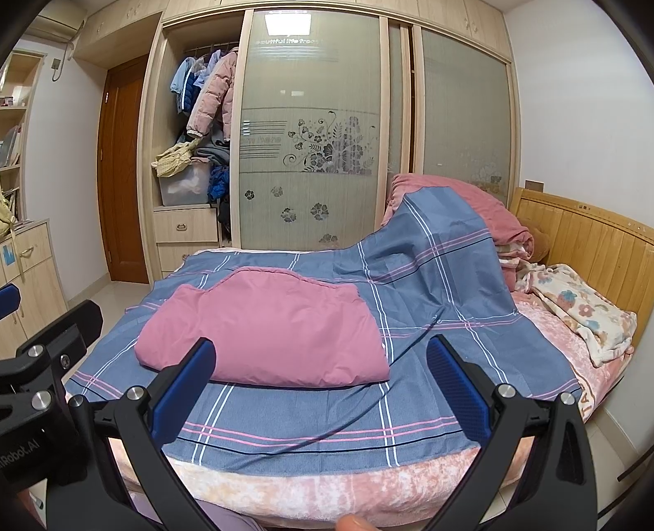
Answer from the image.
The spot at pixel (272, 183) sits 4 feet from the camera.
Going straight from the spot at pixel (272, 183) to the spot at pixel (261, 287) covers 3 feet.
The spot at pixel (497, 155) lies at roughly 4 feet from the camera.
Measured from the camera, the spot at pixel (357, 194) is 4 feet away.
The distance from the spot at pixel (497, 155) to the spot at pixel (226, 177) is 6 feet.
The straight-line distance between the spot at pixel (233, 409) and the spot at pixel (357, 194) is 4 feet.
